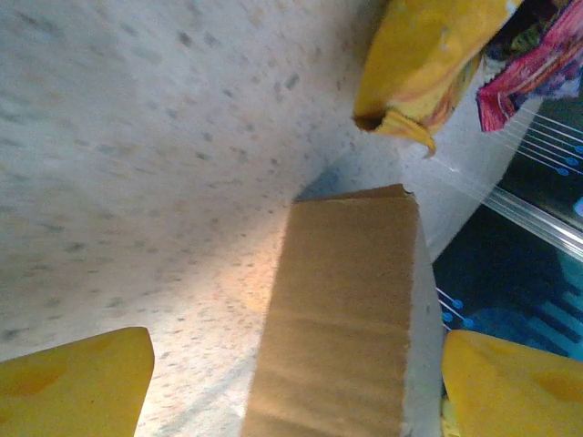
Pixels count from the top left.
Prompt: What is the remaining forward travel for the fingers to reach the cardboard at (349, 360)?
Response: ~0.017 m

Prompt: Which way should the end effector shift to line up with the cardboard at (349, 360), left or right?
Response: Right

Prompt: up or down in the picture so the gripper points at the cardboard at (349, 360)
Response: Down

